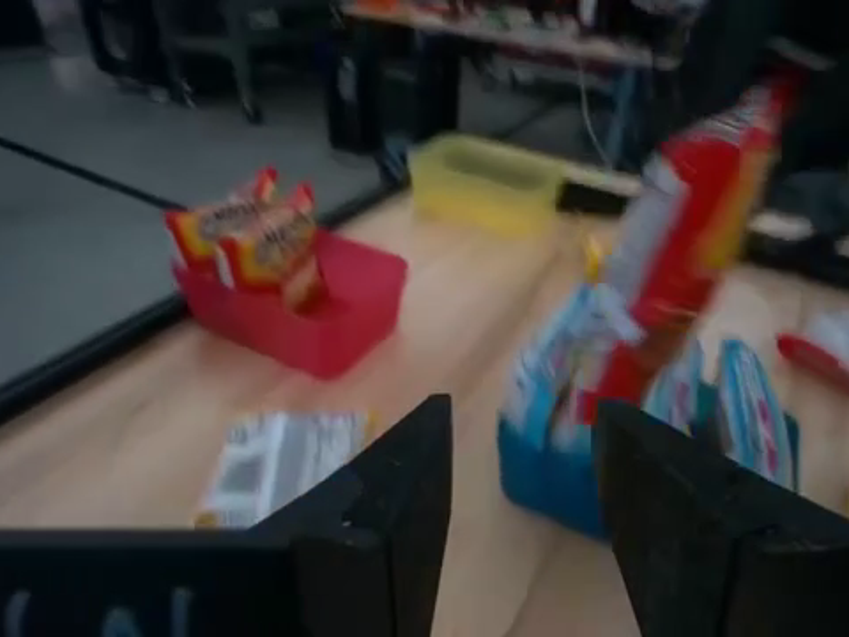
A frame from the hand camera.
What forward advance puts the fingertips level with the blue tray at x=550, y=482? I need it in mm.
Close to 206 millimetres.

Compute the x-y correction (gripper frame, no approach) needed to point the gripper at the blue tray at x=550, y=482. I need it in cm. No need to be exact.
Move 4 centimetres right and 16 centimetres down.

